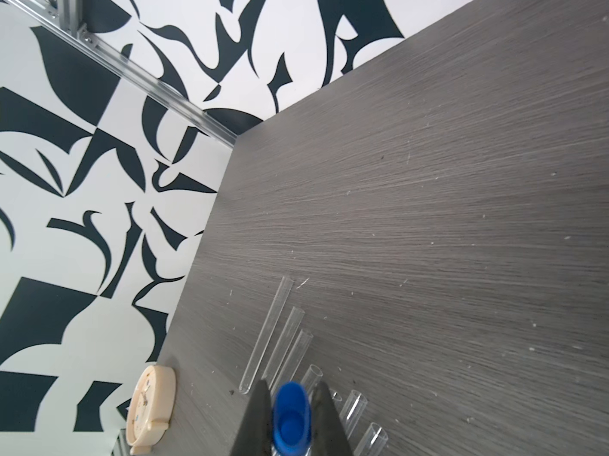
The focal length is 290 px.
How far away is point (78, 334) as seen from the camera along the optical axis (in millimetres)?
613

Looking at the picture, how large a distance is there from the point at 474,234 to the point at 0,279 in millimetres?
782

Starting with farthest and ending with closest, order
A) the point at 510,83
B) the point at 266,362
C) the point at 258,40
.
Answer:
the point at 258,40 > the point at 266,362 > the point at 510,83

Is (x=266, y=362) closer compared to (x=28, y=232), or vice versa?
(x=266, y=362)

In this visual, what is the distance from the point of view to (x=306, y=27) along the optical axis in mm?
479

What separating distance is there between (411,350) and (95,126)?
2.467 feet

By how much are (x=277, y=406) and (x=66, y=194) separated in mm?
732

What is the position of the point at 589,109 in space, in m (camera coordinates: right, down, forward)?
(0.208, -0.080, 0.213)

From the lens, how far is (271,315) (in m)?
0.405

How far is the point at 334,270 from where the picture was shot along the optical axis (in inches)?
13.65

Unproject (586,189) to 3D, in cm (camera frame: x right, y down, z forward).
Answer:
(19.0, -2.4, 19.6)

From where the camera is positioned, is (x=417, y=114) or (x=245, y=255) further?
(x=245, y=255)

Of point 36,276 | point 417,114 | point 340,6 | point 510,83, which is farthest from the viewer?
point 36,276

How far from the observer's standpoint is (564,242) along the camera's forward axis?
0.637ft

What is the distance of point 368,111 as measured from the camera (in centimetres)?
41.5

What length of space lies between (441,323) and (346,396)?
4.48 inches

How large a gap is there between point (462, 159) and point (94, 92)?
75.4cm

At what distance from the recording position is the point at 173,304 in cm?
73.5

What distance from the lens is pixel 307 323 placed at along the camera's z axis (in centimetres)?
35.0

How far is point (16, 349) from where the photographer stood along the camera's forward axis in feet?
1.810

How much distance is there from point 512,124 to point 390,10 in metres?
0.264

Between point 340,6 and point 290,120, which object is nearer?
point 340,6

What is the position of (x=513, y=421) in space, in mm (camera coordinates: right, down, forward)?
(131, 113, 180)
